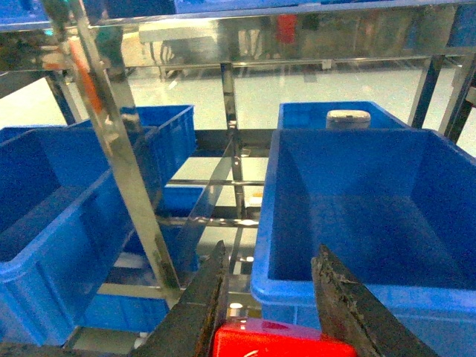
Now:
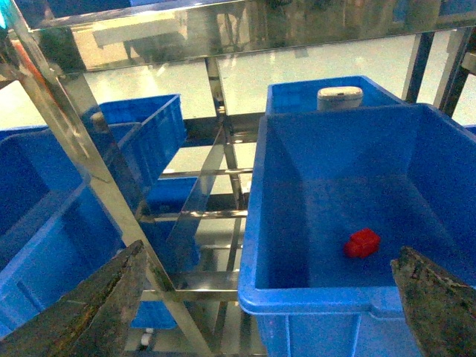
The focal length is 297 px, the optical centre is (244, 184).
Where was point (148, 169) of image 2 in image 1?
[160, 173]
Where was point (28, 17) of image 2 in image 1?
[89, 15]
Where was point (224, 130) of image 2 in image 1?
[233, 143]
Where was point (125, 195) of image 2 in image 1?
[146, 187]
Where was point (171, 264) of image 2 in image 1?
[178, 262]
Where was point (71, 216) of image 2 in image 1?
[88, 206]
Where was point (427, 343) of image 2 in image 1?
on the gripper
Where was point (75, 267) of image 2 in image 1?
[86, 256]
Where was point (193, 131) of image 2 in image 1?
[203, 141]
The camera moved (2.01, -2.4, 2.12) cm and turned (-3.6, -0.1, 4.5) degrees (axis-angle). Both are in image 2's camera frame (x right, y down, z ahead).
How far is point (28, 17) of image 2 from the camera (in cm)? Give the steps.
In image 1: (89, 15)
Lens distortion: small
Without the rotation = (89, 15) rotated by (3.6, 0.1, -4.5) degrees = (70, 3)
Disparity in x = 70 - 28 = 42 px
Pixels from centre = 70 - 244 = -174 px
Depth = (focal length * move right - pixels from centre * move ahead) / disparity = (297 * 2.01 - (-174) * 2.12) / 42 = (596.97 - (-368.88)) / 42 = 965.85 / 42 = 23.0 cm
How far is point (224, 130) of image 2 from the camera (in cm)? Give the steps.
In image 1: (233, 143)
Lens distortion: small
Without the rotation = (233, 143) rotated by (3.6, 0.1, -4.5) degrees = (229, 125)
Disparity in x = 229 - 224 = 5 px, too small to triangulate
Depth by eye ~ 109.0 cm
